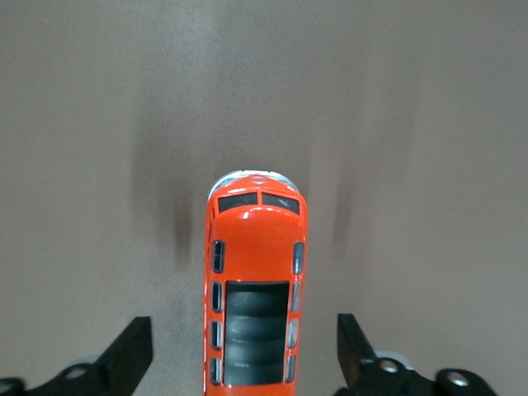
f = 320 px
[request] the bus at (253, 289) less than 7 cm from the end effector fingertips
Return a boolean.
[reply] true
